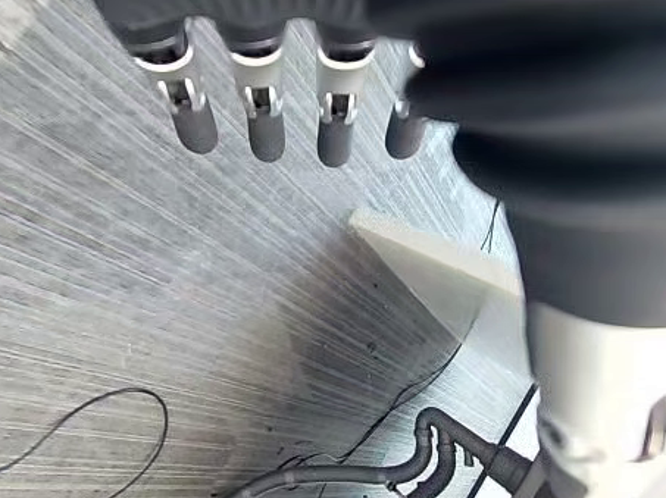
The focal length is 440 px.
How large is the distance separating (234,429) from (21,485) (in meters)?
0.45

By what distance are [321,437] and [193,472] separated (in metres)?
0.47

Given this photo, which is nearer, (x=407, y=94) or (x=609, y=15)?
(x=609, y=15)

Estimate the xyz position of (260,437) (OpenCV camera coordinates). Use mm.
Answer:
(-188, 489, 1199)

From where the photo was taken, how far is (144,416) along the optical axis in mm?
897

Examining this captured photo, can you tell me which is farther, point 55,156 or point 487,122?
point 55,156

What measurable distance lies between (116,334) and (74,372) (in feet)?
0.28

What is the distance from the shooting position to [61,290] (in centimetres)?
68.3

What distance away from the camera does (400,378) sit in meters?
1.67

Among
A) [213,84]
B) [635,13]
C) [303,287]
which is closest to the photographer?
[635,13]

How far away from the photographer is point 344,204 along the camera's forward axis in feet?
3.53

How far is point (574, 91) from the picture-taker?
4.9 centimetres

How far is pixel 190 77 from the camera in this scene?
0.12 m

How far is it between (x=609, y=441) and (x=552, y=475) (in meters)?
0.02

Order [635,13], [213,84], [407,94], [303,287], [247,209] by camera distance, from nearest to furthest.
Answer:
[635,13], [407,94], [213,84], [247,209], [303,287]

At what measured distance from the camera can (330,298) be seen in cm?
118.2

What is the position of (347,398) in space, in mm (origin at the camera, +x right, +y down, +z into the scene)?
(48, 474, 1452)

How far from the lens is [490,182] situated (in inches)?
2.46

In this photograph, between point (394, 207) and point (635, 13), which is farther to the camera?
point (394, 207)

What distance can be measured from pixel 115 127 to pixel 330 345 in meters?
0.83

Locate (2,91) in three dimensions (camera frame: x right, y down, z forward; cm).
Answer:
(-40.4, -19.3, 53.2)

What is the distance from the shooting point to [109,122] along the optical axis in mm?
630

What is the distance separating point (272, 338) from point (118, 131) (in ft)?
1.99
